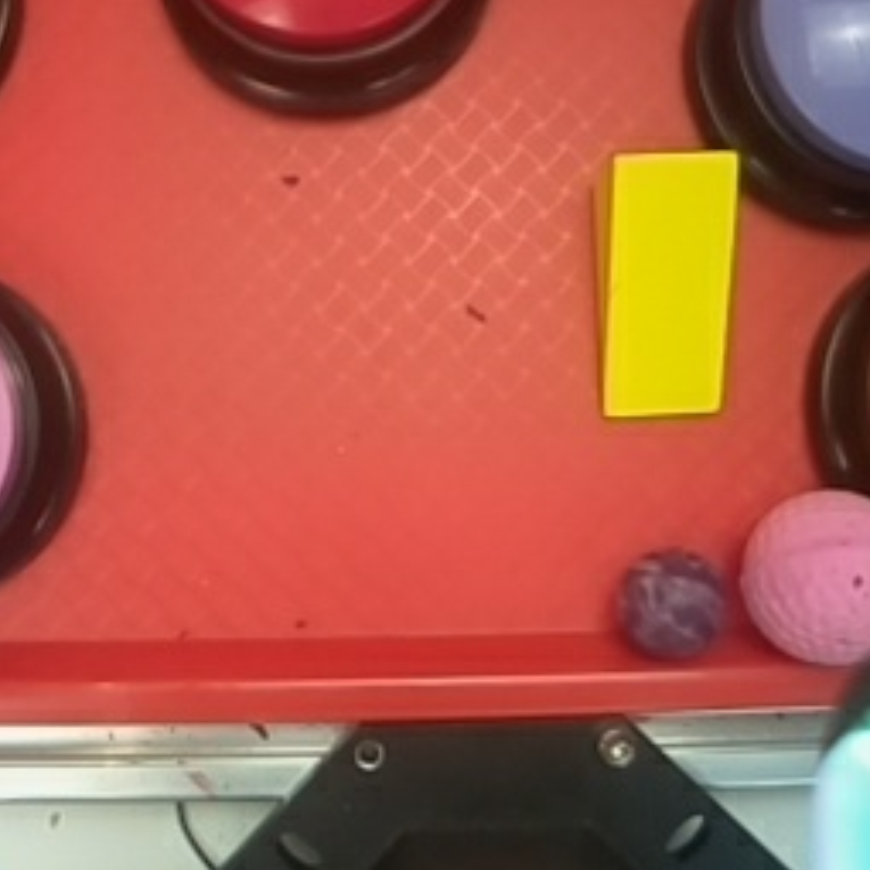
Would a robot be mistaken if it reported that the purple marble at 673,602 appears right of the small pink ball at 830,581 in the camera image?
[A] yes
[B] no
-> A
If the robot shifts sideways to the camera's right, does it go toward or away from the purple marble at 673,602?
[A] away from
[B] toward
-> B
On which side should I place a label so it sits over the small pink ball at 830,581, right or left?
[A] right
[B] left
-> A
